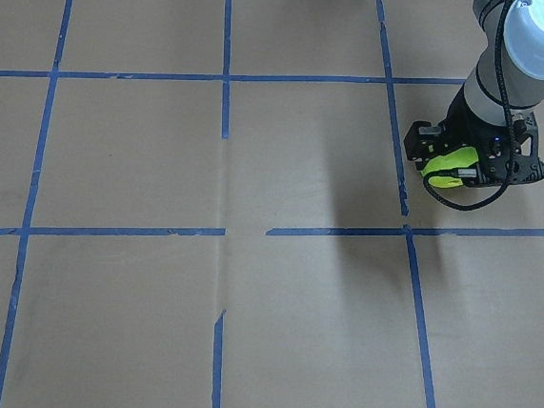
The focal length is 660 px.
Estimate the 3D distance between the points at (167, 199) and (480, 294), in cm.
41.6
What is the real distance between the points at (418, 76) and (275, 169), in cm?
26.6
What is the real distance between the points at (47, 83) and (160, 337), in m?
0.404
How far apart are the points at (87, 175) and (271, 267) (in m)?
0.276
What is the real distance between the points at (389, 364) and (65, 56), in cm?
62.1
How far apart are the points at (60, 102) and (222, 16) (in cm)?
27.5
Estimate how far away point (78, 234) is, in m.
0.843
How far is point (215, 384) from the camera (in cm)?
76.3
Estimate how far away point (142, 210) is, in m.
0.863
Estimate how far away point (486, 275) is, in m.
0.837
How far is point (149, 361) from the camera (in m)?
0.769
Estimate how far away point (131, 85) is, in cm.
95.8
